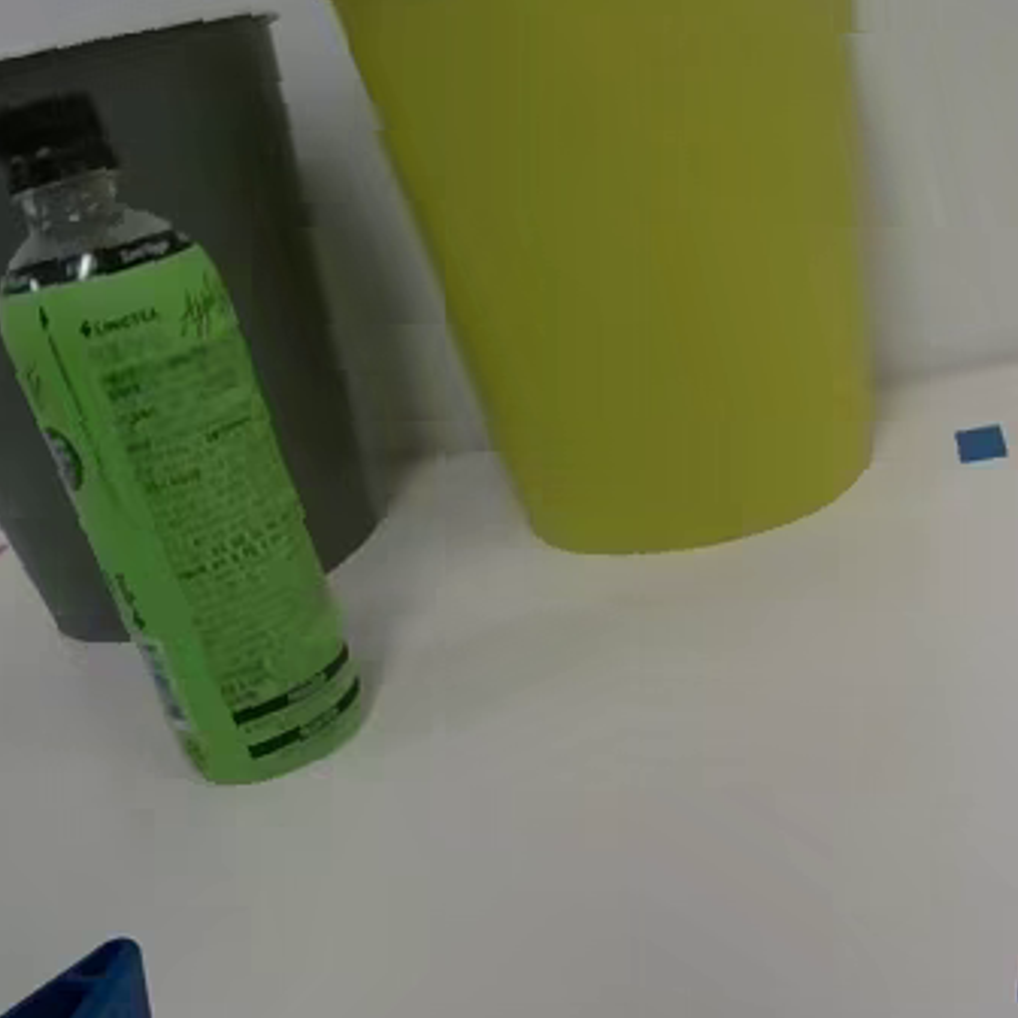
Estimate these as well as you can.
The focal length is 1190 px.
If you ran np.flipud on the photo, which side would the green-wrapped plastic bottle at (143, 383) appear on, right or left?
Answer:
left
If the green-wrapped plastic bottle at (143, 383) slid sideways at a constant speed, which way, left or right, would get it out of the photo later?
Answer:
right
